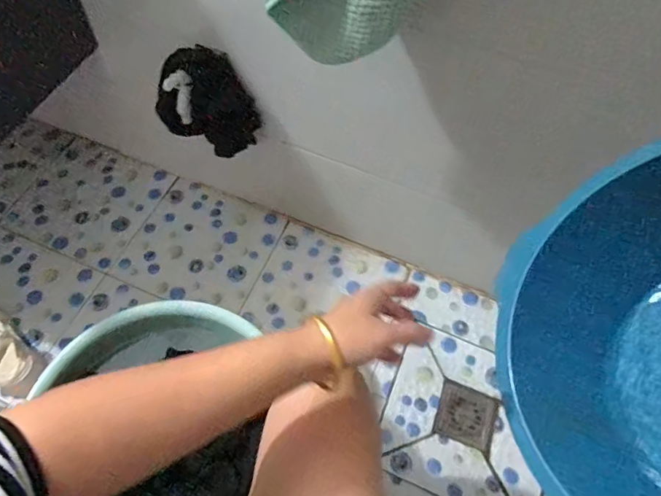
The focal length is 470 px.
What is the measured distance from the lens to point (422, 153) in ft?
3.404

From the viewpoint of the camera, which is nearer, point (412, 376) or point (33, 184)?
point (412, 376)

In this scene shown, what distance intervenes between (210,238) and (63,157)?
0.476 meters

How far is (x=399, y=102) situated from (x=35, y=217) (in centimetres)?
88.0

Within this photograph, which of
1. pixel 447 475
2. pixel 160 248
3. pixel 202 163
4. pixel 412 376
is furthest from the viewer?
pixel 202 163

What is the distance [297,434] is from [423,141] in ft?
2.537

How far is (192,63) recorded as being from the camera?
27.96 inches

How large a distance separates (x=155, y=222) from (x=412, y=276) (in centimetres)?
59.7

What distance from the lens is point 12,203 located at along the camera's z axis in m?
1.069

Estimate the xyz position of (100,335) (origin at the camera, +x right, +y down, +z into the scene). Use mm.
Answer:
(-309, 118, 608)

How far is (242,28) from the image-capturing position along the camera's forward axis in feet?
3.493

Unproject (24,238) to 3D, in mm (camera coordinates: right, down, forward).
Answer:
(-693, -21, 1017)

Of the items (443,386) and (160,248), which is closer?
(443,386)

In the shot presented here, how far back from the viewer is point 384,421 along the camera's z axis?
34.28 inches

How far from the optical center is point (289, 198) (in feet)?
3.697

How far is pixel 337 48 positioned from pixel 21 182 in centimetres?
94.7

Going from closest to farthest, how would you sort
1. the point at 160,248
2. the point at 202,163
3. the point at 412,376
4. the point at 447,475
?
the point at 447,475
the point at 412,376
the point at 160,248
the point at 202,163

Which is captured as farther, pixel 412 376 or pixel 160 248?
pixel 160 248

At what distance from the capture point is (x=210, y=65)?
28.71 inches

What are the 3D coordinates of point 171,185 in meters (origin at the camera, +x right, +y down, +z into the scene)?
(-0.388, -0.152, 1.118)

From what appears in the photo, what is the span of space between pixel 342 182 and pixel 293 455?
78.2 centimetres

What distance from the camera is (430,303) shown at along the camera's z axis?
3.301ft

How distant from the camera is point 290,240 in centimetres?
105.9
